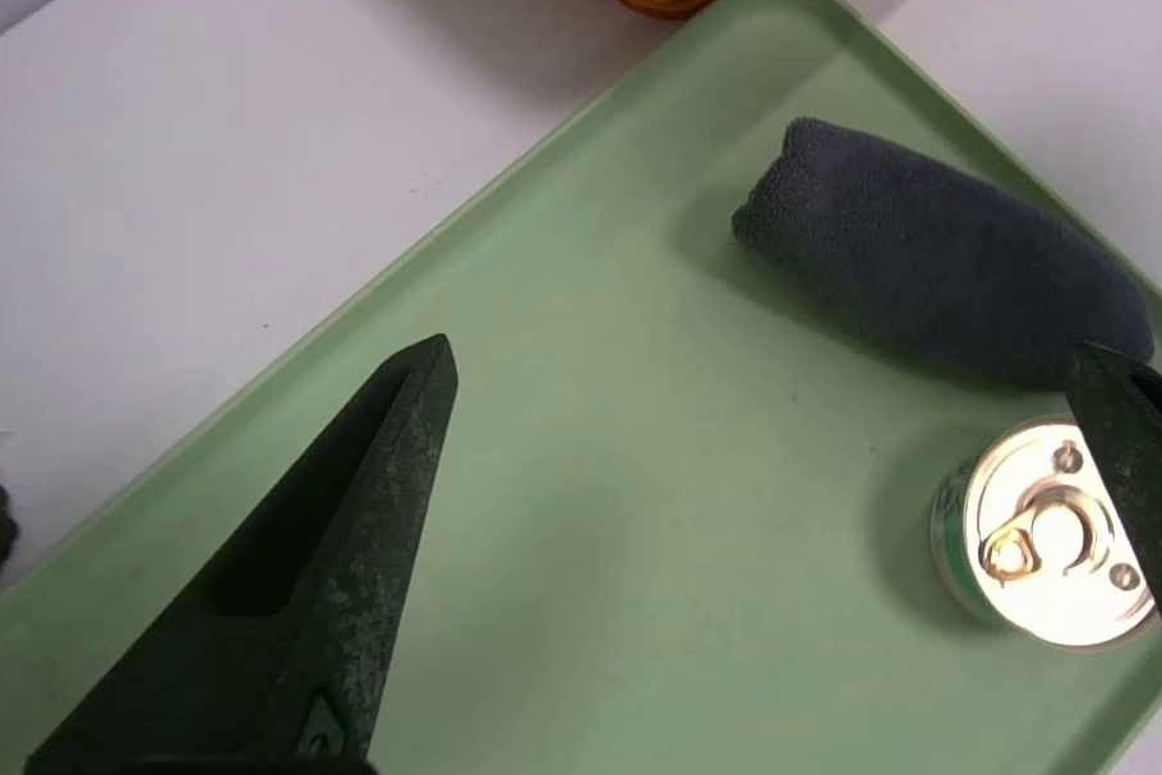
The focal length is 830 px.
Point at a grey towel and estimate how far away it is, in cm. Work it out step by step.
Location: (954, 273)
Opposite edges: (755, 186), (1148, 357)
Span in the image = sqrt((1148 - 755)^2 + (357 - 186)^2) = 429 px
True span ≈ 12.6 cm
Distance from the camera = focal length * true span / span in the image = 830 * 12.6 / 429 = 24.4 cm
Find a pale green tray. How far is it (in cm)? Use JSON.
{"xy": [692, 656], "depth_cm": 25.5}
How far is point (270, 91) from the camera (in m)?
0.293
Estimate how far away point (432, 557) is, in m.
0.257
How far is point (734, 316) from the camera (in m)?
0.280
